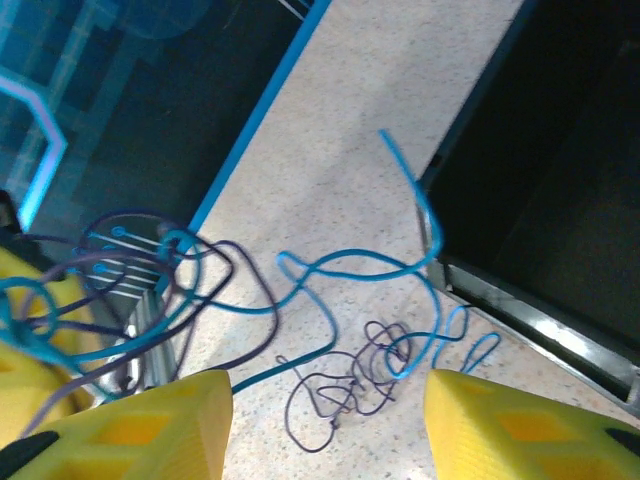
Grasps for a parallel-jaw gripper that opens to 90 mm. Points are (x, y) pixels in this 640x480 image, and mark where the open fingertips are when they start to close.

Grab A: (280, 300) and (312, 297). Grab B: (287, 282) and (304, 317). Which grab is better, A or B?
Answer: B

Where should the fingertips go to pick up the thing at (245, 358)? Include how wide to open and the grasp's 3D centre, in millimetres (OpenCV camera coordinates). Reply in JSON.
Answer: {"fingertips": [[246, 367], [274, 278]], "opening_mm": 90, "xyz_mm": [-60, 77, 387]}

